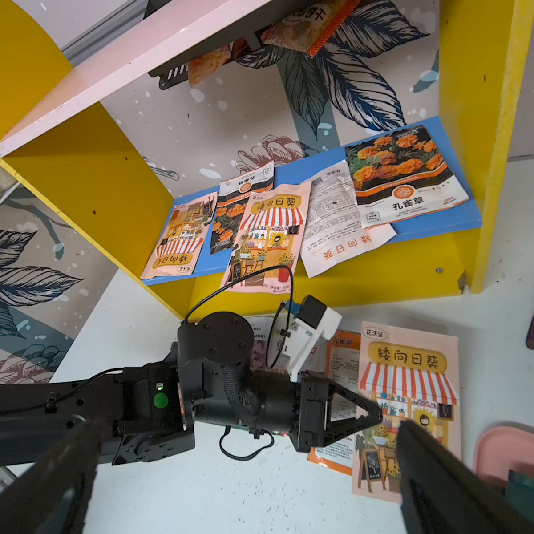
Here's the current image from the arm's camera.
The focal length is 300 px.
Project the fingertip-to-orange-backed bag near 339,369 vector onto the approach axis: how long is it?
Around 26.4 cm
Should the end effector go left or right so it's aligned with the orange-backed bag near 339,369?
Right
